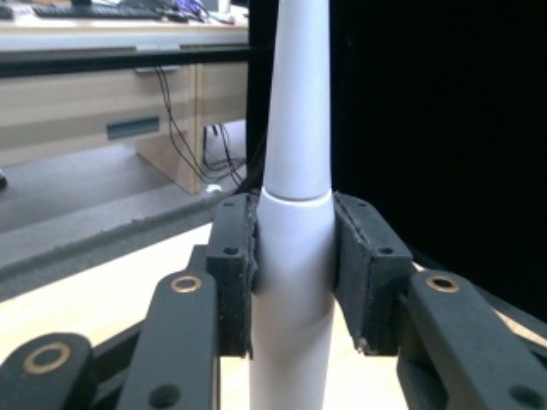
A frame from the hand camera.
Tell which is farther away: the spot at pixel x=209, y=192 or the spot at pixel x=426, y=197.
The spot at pixel x=209, y=192 is further.
Report the point-to-point distance between the spot at pixel x=187, y=38 and the spot at pixel x=209, y=192. Use metres.
Looks like 0.7 m.
I want to know how far the spot at pixel x=96, y=60 is from the camera. Use metres.
About 1.1 m.
What's the camera's distance to the spot at pixel x=236, y=87 in metres?
The camera is 1.6 m from the spot at pixel x=236, y=87.
Depth ordering question: the spot at pixel x=99, y=195 in front of the spot at pixel x=187, y=38 relative to the camera?
No
I'm wondering how far the spot at pixel x=426, y=197 is from the spot at pixel x=96, y=60. Use metres.
Roughly 1.0 m.
Report the depth value at the spot at pixel x=200, y=55. Use metres.
Close to 1.3 m.
